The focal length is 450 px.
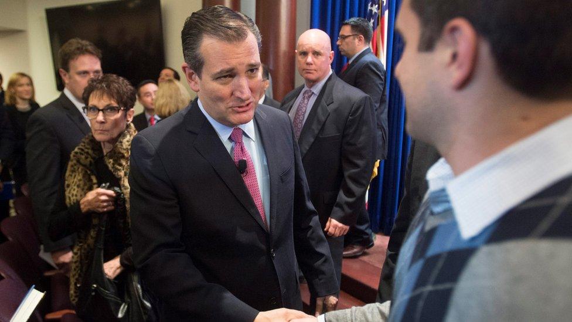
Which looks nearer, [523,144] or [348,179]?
[523,144]

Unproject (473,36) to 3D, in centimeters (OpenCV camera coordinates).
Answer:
(20, -13, 48)

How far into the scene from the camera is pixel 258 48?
4.58 feet

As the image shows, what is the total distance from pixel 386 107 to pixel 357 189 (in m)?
1.30

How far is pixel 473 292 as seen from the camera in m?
0.45

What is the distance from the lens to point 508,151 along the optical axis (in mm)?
481

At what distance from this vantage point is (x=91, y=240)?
186 centimetres

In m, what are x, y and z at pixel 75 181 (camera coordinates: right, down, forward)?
(-0.89, 0.09, 1.88)

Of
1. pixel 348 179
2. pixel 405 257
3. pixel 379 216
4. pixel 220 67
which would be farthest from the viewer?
pixel 379 216

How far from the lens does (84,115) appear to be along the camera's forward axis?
2.44 m

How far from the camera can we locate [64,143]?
228 cm

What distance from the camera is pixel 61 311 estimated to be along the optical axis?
2.12 metres

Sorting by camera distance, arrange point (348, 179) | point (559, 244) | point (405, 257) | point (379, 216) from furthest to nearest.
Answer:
point (379, 216), point (348, 179), point (405, 257), point (559, 244)

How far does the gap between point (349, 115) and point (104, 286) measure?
5.50ft

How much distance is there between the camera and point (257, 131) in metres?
1.46

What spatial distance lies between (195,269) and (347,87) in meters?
1.88

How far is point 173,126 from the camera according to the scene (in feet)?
4.39

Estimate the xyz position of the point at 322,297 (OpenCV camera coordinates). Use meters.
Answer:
(0.12, 0.47, 1.54)

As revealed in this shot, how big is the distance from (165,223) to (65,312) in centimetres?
123

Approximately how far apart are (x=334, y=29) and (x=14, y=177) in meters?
3.57

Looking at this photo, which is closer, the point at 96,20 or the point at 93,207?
the point at 93,207

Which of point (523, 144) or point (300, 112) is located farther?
point (300, 112)

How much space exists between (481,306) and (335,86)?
2507 millimetres
